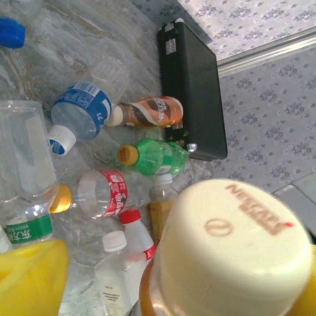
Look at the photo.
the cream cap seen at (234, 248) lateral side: right
